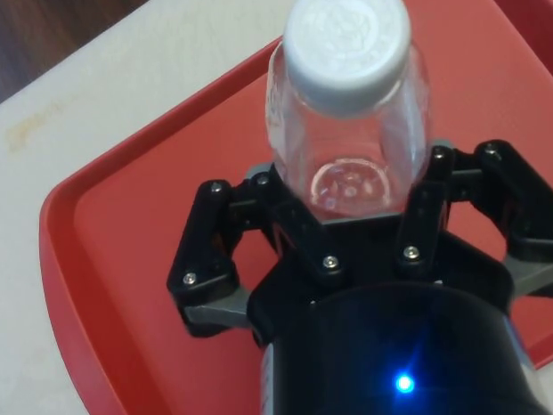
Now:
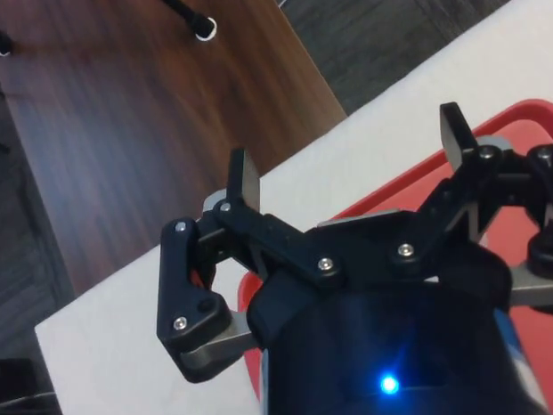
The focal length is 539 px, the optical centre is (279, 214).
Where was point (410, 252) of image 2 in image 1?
moved
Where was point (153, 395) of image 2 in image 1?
out of view
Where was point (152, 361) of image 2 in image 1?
out of view
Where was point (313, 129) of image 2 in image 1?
out of view
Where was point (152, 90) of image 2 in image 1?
out of view
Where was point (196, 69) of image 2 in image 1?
out of view
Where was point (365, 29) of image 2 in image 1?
out of view
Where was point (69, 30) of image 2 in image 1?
out of view
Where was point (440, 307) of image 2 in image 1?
on the gripper
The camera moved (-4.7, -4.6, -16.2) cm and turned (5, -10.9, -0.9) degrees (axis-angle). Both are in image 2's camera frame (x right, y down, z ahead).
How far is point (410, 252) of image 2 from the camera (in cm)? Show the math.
In image 1: it moved, so can't triangulate
Depth by eye ≈ 13.6 cm
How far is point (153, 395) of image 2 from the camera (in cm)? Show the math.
In image 1: out of view, so can't triangulate
Depth by eye ≈ 58.5 cm
